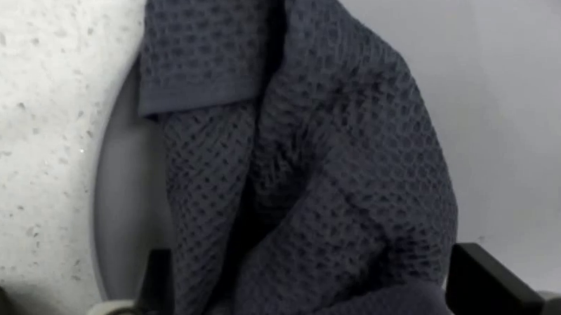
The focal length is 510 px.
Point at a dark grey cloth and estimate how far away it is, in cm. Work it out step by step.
Pixel: (311, 192)
Edge pixels: (168, 192), (441, 155)
Apparent size = sqrt((441 - 168)**2 + (192 - 155)**2) = 275 px
Actual size ~ 9.9 cm
Distance = focal length * actual size / apparent size = 510 * 9.9 / 275 = 18.4 cm
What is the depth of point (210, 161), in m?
0.17
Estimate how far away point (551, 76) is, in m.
0.21
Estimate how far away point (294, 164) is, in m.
0.18
